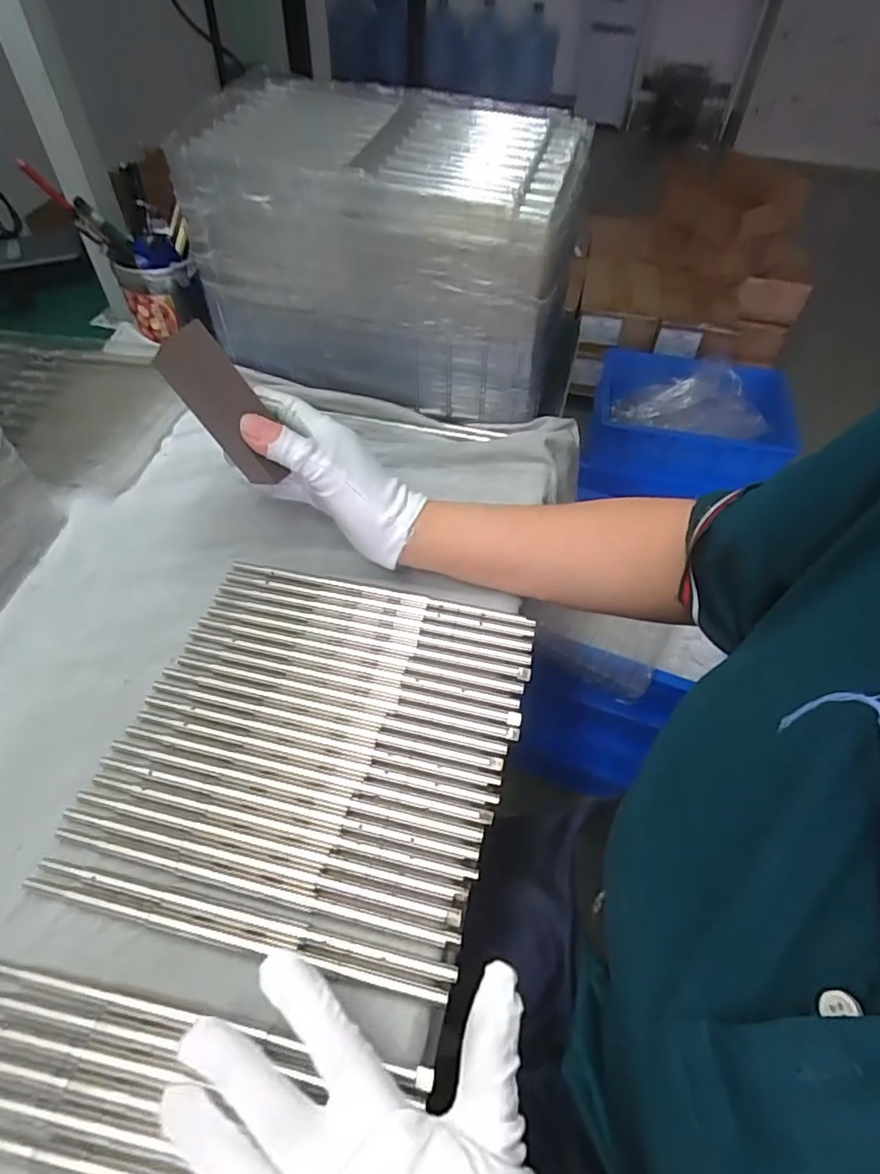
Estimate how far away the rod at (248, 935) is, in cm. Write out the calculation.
Edge pixels: (26, 881), (462, 913)
Physical size ~ 20.7 cm
Size in the image = sqrt((462 - 26)**2 + (913 - 881)**2) = 437 px
Focal length ~ 610 px
Distance from the camera = focal length * physical size / size in the image = 610 * 20.7 / 437 = 28.9 cm
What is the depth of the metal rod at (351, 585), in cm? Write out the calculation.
Edge pixels: (231, 569), (518, 607)
Physical size ~ 19.7 cm
Size in the image = sqrt((518 - 231)**2 + (607 - 569)**2) = 290 px
Distance from the camera = focal length * physical size / size in the image = 610 * 19.7 / 290 = 41.4 cm
